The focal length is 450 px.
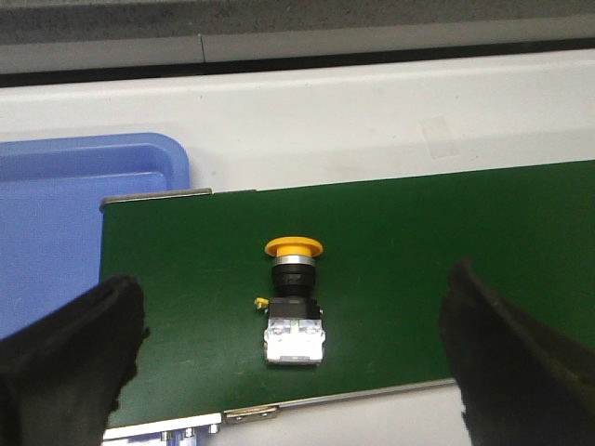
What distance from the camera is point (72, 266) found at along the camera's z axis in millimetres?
370

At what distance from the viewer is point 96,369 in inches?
3.40

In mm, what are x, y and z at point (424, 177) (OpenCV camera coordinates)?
(97, -19, 352)

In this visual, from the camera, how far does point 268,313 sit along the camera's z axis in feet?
0.948

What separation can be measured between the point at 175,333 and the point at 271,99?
10.13 inches

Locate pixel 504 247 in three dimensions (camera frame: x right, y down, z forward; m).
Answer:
(0.148, 0.033, 0.330)

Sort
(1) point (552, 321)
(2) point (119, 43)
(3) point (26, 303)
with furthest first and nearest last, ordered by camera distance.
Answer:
(2) point (119, 43)
(3) point (26, 303)
(1) point (552, 321)

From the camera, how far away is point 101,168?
399 mm

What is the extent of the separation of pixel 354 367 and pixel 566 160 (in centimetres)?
31.0

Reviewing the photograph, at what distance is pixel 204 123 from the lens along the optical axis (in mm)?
442

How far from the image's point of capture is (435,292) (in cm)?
31.3

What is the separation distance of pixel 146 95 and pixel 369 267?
28.3 centimetres

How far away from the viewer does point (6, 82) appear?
0.448m

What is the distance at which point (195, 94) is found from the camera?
0.456 m

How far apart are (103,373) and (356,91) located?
42.1cm

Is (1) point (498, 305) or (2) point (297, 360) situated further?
(2) point (297, 360)

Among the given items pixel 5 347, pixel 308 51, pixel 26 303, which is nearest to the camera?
pixel 5 347

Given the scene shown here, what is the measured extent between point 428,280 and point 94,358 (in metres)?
0.265

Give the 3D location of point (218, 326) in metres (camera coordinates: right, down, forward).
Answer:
(-0.052, 0.080, 0.293)

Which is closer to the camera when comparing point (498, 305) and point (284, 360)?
point (498, 305)

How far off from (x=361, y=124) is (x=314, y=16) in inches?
4.32

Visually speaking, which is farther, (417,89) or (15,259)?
(417,89)

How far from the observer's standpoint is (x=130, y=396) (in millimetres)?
272
